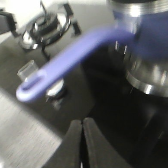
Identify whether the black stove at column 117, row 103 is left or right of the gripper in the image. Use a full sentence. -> For alignment with the black stove at column 117, row 103, the direction of travel is right.
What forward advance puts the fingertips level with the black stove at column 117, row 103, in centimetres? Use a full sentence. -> Looking down the gripper's axis, the fingertips are behind the black stove at column 117, row 103 by 23.0 cm.
